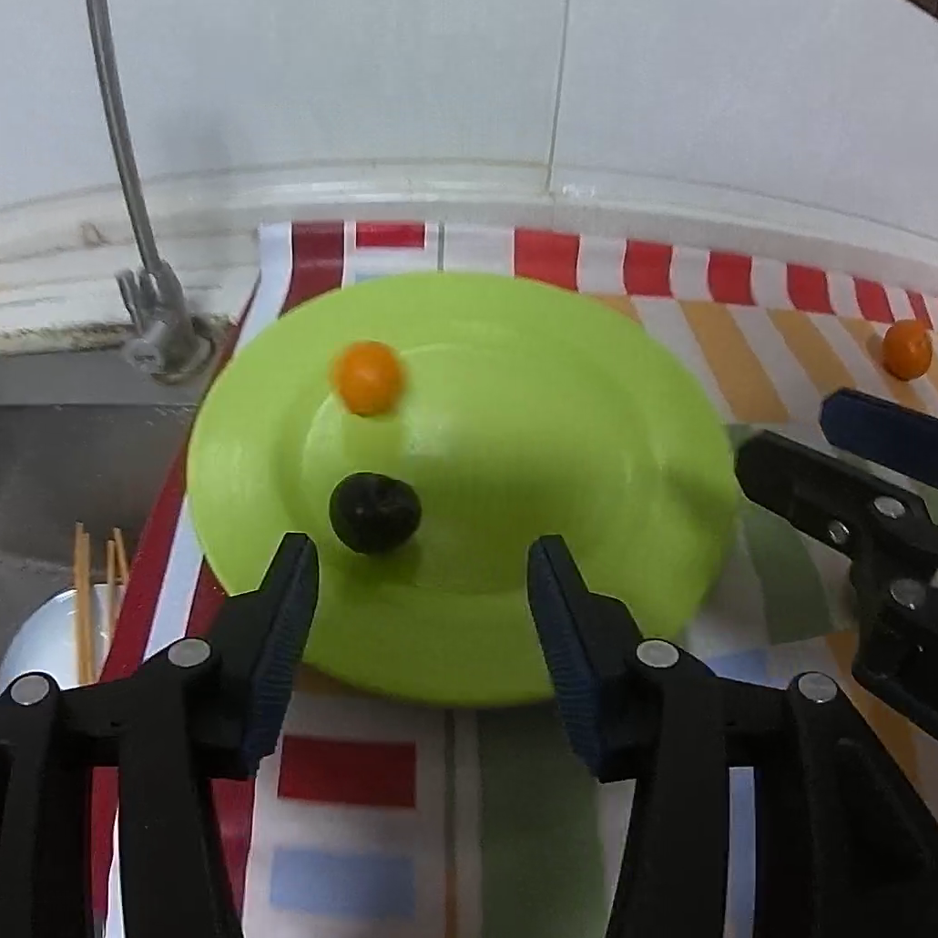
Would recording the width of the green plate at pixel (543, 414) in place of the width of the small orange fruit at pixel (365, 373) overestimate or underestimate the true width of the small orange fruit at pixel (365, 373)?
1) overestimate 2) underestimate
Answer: 1)
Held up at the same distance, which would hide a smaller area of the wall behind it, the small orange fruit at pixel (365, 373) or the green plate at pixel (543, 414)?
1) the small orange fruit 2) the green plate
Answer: 1)
